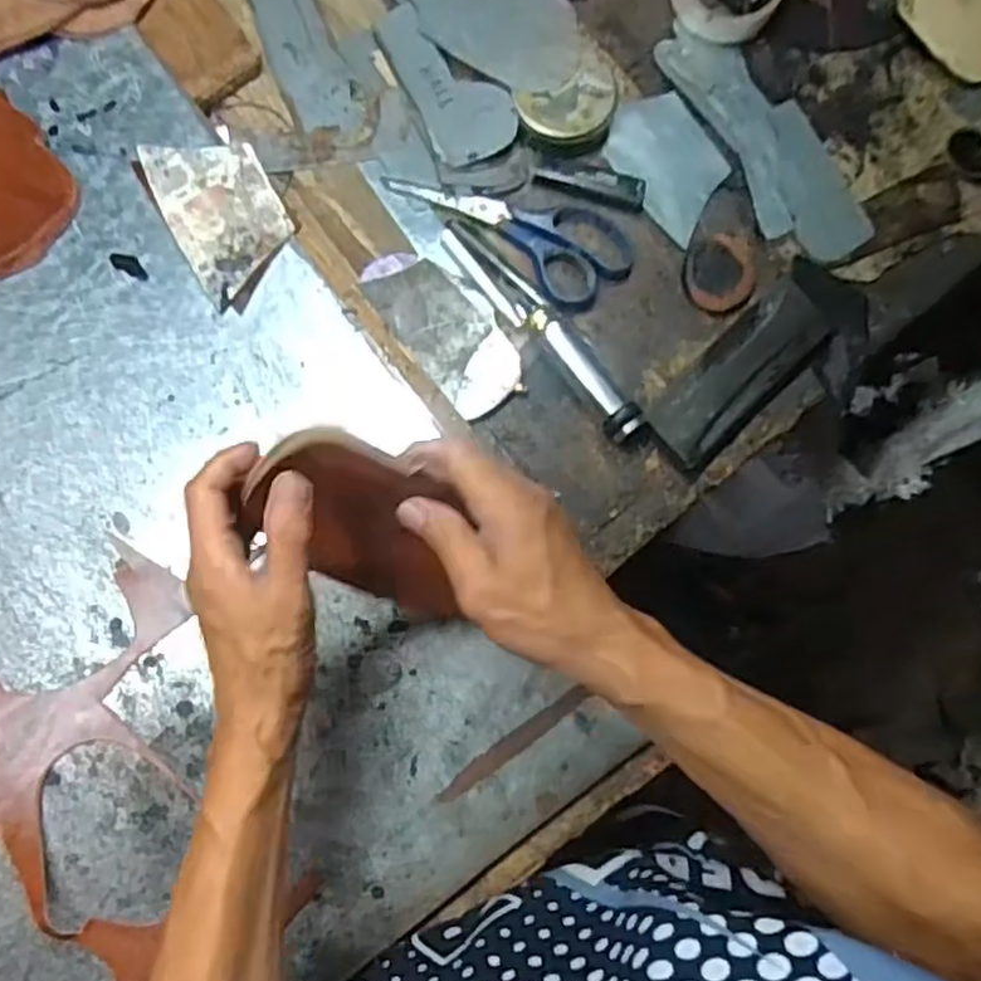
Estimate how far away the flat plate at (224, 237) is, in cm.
53.3
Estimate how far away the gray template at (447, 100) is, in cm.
57.1
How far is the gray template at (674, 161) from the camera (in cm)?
58.6
